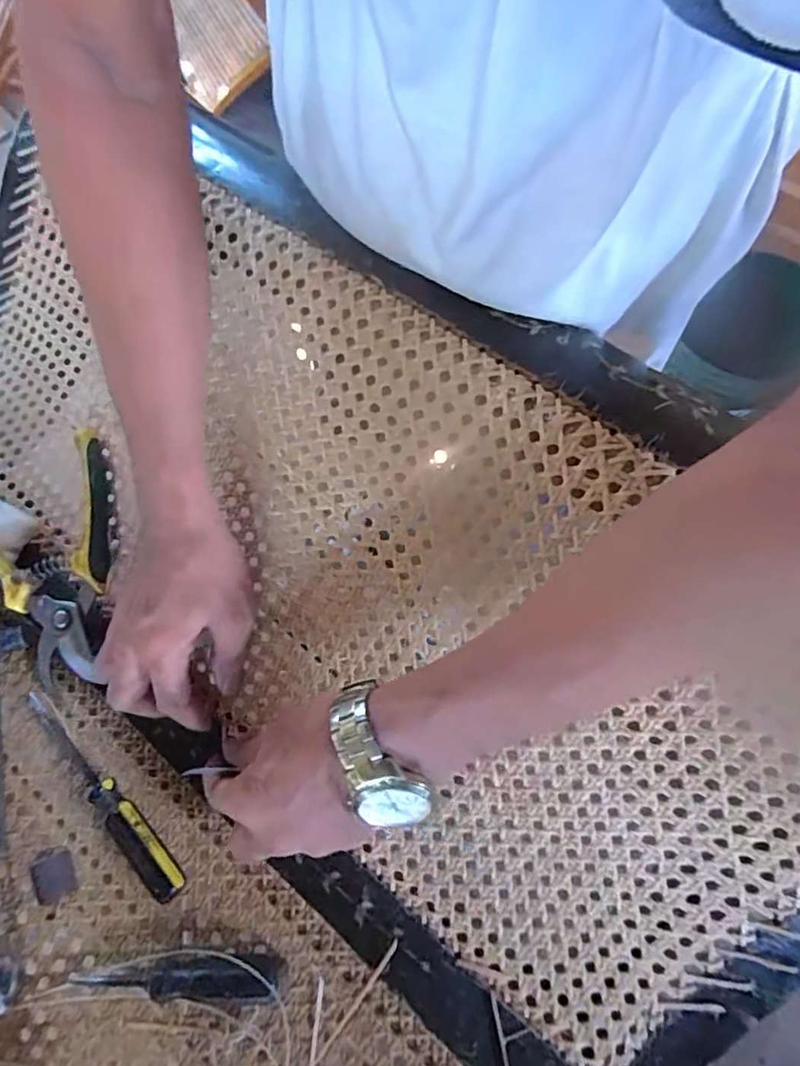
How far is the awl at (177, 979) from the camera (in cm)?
34.6
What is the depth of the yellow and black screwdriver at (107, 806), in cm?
38.4
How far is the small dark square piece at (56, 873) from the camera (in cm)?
37.9
